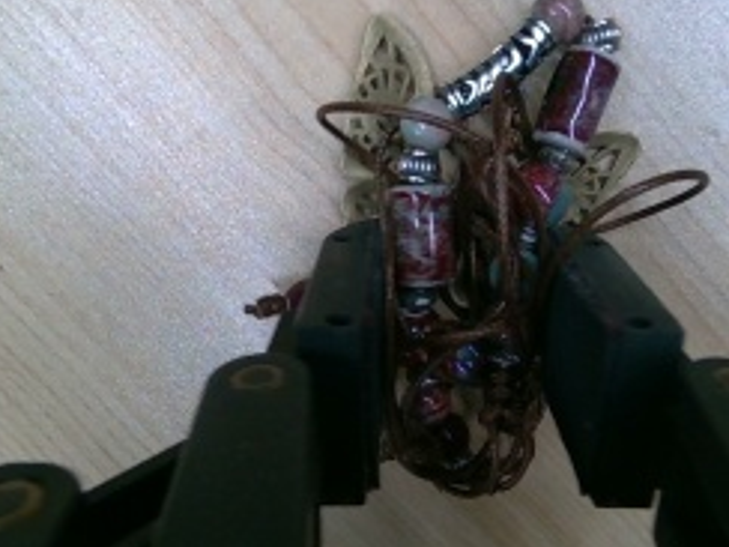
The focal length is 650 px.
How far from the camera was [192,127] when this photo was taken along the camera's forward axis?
4.26 inches

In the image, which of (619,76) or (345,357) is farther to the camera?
(619,76)

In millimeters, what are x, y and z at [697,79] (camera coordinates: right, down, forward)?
(53, -31, 99)

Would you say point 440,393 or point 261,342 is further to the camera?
point 261,342

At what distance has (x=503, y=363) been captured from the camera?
3.42 inches

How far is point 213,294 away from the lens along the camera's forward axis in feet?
0.372

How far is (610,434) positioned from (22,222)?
0.099 meters

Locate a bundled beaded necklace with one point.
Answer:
[494, 165]

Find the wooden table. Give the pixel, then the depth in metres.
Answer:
(1, 121), 0.111 metres

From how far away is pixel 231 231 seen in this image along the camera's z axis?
11.1cm

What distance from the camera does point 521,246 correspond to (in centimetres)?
8.3

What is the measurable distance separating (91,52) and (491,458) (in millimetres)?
89

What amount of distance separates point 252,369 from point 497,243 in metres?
0.034

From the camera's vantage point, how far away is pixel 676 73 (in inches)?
3.92

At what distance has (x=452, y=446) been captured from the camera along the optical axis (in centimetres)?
9.1

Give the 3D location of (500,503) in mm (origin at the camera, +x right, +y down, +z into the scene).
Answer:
(25, 42, 117)

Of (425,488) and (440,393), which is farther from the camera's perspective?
(425,488)

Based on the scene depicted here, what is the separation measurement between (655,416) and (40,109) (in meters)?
0.104

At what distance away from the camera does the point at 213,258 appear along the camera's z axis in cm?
11.2
